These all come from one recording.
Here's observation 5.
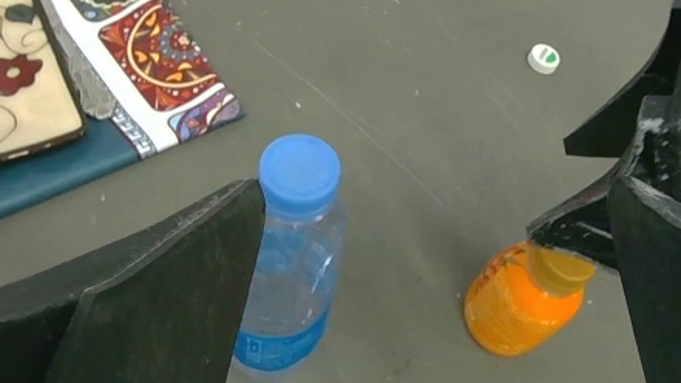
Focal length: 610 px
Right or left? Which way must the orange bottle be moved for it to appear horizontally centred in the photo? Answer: Left
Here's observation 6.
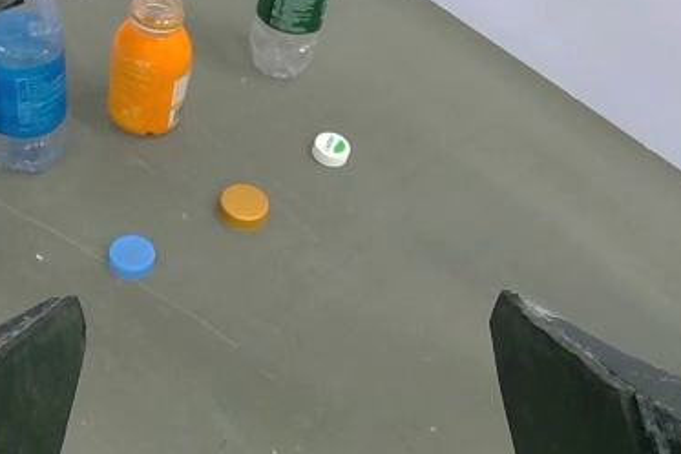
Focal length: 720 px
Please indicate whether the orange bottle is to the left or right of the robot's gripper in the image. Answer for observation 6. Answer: Left
